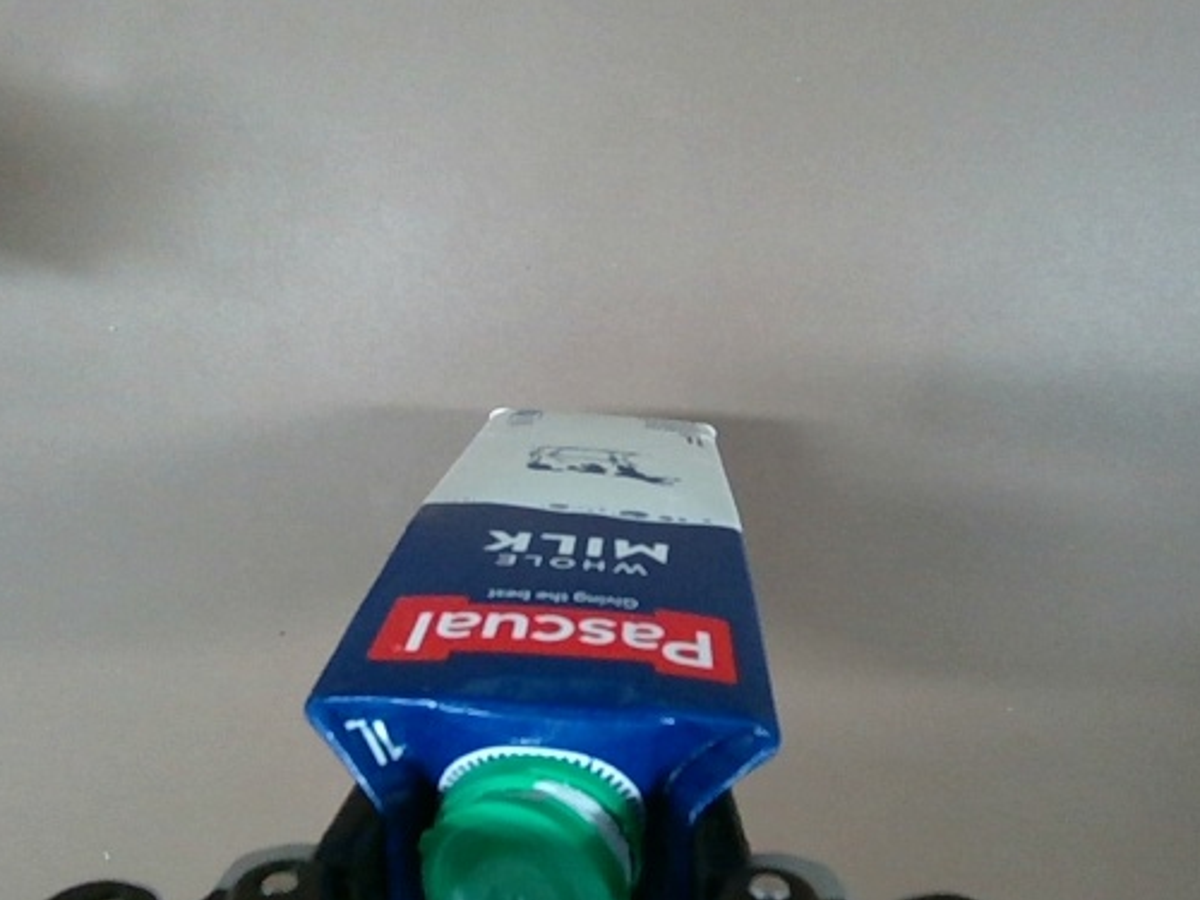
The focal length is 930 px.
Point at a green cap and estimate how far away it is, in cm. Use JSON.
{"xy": [531, 848], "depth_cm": 12.1}
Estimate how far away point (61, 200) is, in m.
0.410
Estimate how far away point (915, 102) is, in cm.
39.7
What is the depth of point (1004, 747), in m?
0.447
